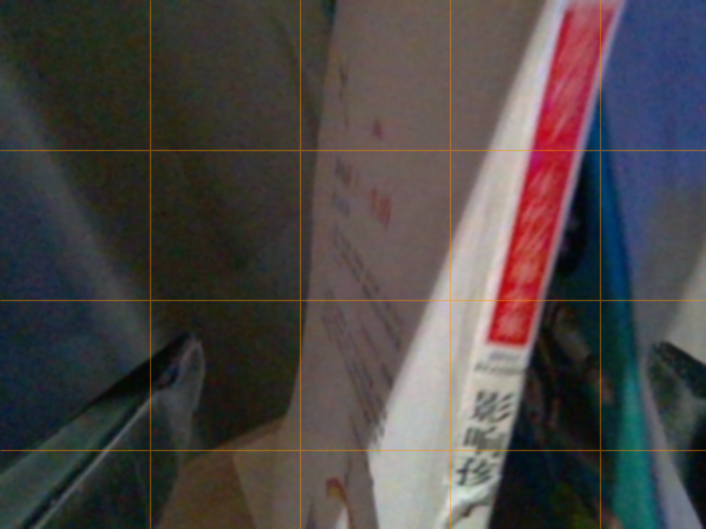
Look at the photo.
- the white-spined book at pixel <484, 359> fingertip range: 3 cm
